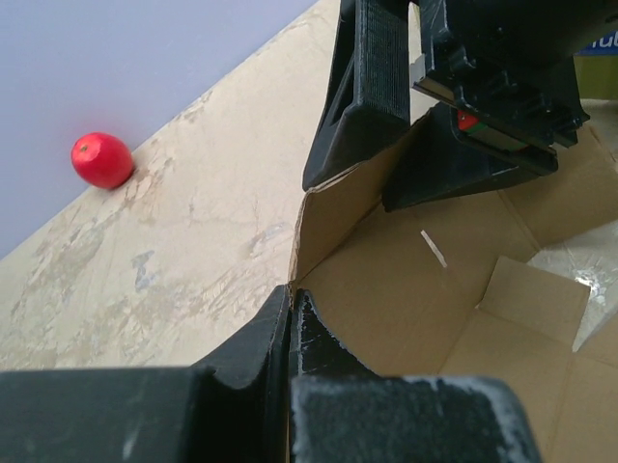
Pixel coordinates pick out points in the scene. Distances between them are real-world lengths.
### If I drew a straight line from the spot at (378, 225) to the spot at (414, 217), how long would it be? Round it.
~0.03 m

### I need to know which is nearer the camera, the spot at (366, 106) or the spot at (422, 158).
the spot at (366, 106)

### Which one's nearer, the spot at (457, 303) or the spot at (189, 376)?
the spot at (189, 376)

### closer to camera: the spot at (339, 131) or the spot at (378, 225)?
the spot at (339, 131)

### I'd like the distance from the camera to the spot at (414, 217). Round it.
~0.24 m

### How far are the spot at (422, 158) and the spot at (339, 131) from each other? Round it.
~0.07 m

